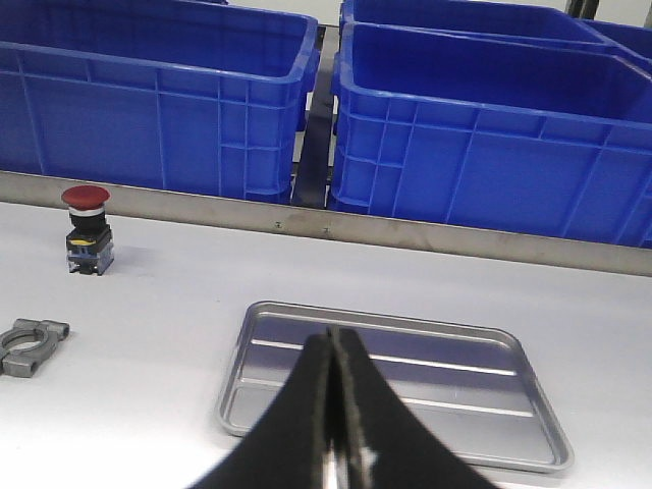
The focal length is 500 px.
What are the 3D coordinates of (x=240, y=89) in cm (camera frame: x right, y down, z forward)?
(-8.3, -14.6, 51.0)

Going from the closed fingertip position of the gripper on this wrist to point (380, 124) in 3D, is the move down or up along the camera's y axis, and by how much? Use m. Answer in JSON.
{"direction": "up", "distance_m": 0.145}

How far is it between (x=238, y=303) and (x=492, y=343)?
0.748ft

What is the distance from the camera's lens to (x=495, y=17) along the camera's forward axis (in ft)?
3.416

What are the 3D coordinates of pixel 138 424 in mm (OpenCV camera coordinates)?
(-119, 123, 326)

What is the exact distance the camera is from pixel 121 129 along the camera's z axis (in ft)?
1.803

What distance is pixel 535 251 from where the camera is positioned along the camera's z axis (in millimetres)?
588

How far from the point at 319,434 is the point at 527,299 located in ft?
1.626

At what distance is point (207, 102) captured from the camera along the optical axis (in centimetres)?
52.3

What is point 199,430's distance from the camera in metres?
0.327

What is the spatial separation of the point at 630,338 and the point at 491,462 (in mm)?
239

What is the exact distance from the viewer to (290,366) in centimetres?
38.6

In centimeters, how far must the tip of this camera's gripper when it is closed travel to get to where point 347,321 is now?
33.2

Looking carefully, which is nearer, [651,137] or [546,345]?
[546,345]

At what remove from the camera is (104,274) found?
0.475m

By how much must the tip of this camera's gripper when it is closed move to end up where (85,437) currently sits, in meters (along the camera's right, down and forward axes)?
(-0.150, 0.094, 0.196)

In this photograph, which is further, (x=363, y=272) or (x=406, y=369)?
(x=363, y=272)

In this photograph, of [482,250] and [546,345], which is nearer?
[546,345]

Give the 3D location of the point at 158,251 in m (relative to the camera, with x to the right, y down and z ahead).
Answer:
(-0.172, 0.019, 0.525)

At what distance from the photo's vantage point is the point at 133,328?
16.16 inches

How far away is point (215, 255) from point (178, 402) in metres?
0.207

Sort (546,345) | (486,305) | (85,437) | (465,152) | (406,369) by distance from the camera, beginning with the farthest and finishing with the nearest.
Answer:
(465,152) → (486,305) → (546,345) → (406,369) → (85,437)

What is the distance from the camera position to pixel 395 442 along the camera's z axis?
0.071 meters

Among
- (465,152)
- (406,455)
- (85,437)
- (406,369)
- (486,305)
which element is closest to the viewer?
(406,455)

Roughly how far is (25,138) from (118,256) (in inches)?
7.36

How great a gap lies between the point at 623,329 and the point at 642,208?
0.154 metres

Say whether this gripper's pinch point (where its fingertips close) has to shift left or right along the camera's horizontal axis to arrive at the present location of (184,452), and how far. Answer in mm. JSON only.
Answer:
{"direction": "left", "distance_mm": 88}
